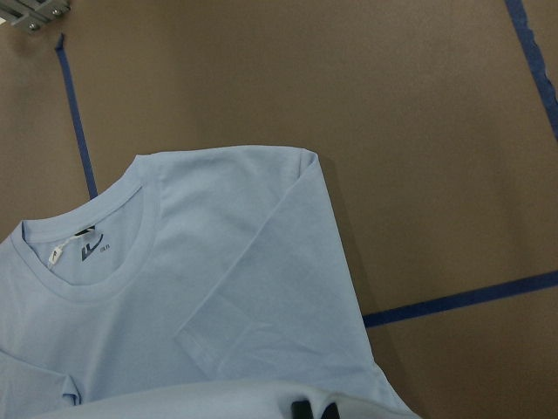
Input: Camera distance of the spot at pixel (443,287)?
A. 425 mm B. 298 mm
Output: B
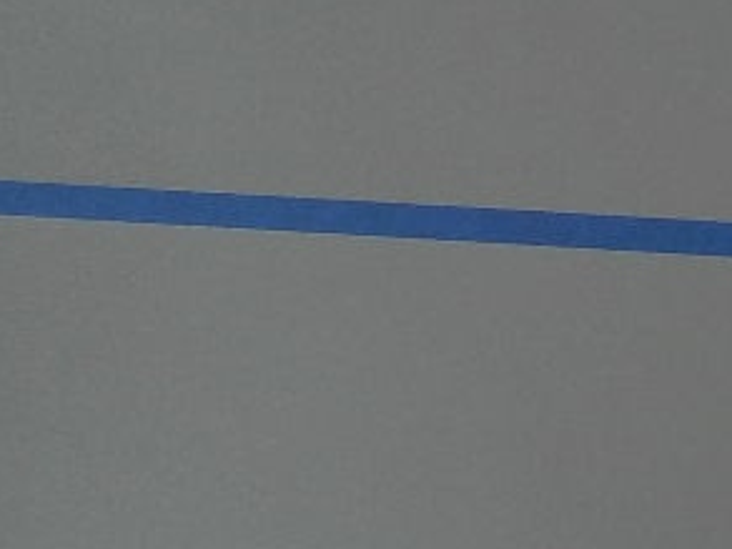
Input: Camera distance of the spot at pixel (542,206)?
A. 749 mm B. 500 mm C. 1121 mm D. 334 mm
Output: D
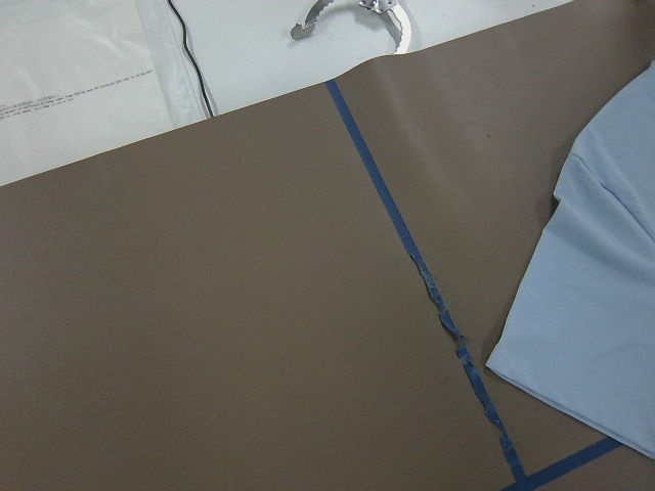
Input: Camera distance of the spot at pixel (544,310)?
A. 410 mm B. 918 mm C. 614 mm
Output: A
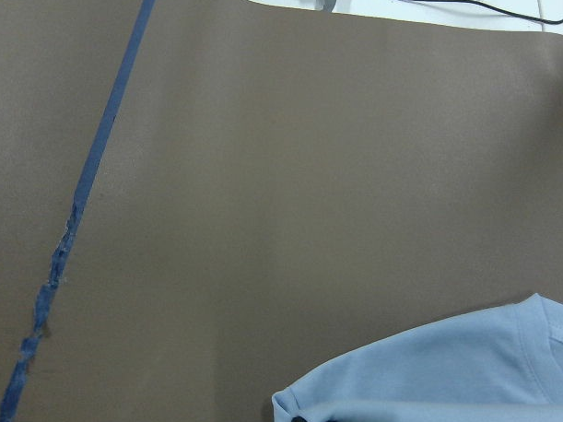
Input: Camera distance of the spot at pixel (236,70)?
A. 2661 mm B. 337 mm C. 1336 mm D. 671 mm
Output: B
